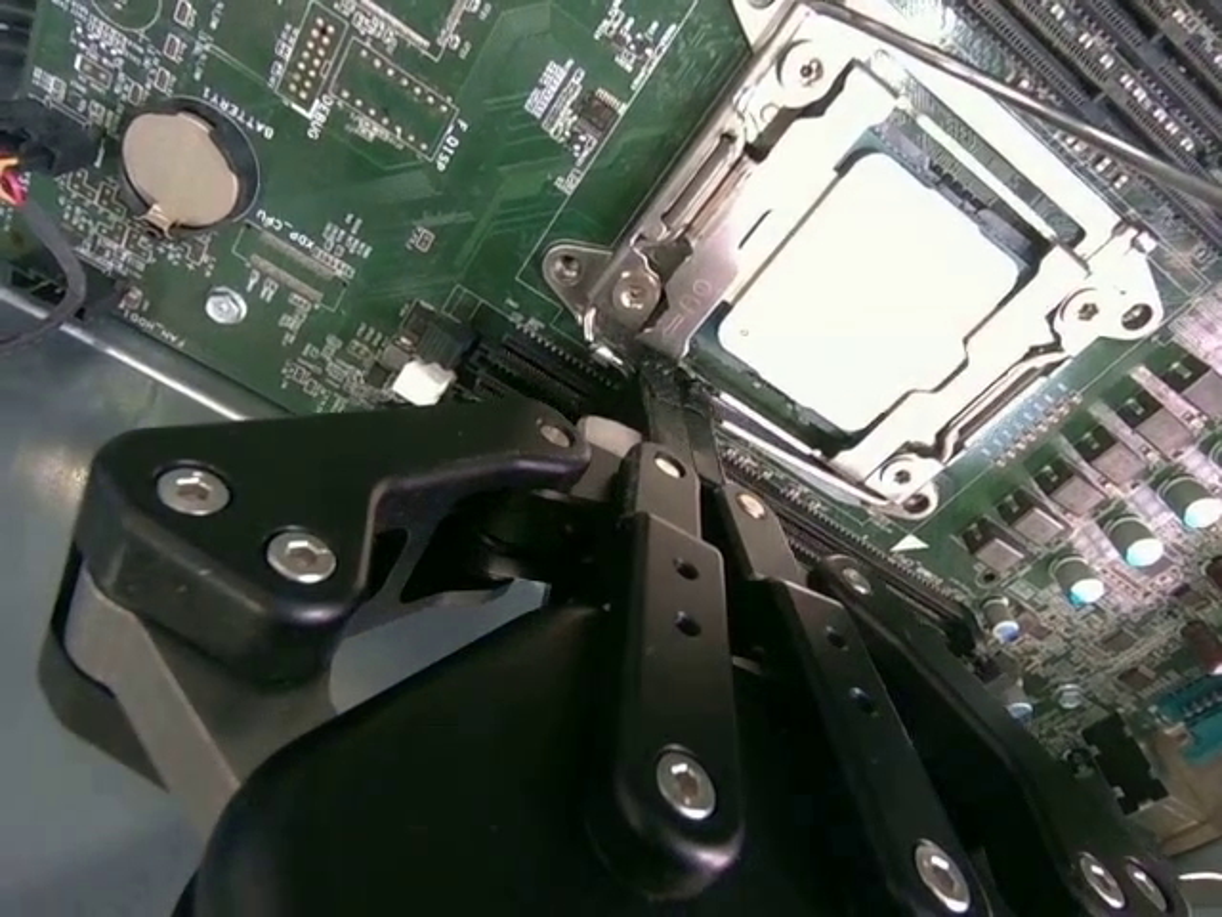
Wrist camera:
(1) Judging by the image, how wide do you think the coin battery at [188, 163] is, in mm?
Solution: 23
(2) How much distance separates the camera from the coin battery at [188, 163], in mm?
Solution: 130
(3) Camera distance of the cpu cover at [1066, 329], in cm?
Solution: 14.0
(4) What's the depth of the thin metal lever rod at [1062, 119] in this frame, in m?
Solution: 0.124
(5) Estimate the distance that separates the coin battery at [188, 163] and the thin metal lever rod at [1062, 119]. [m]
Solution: 0.148
